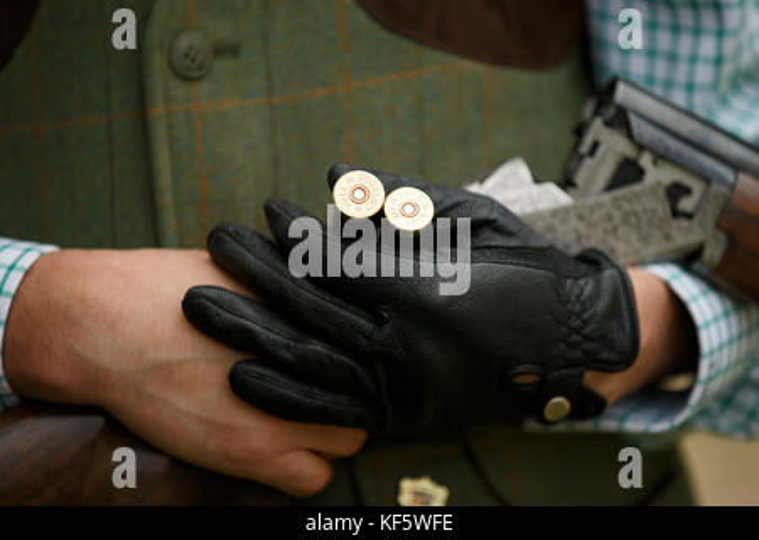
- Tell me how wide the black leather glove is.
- roughly 11.2 centimeters
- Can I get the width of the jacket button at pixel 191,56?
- roughly 2.3 centimeters
